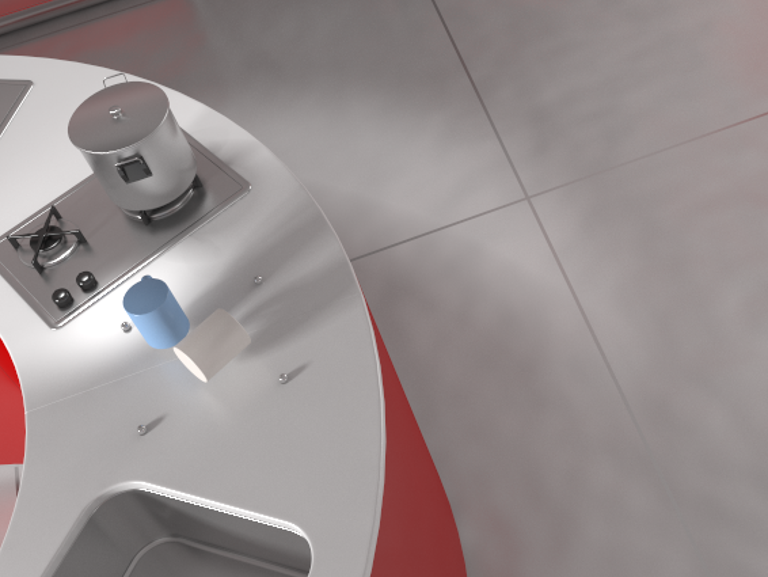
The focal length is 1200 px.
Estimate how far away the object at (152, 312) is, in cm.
208.6
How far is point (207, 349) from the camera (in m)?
1.998
